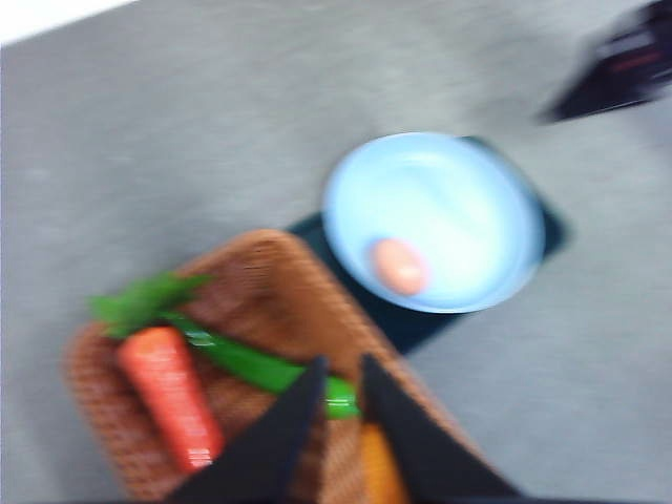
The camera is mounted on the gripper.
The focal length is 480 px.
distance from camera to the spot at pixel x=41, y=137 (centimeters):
51.8
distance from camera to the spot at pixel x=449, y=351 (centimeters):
44.1
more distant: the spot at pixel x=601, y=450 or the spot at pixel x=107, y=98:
spot at pixel x=107, y=98
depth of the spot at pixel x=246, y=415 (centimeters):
38.7
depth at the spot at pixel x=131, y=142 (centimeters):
52.5
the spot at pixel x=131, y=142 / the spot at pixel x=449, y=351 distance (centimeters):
40.2
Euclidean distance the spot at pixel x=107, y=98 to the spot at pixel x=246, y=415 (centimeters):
40.1
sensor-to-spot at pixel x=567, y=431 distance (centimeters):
41.6
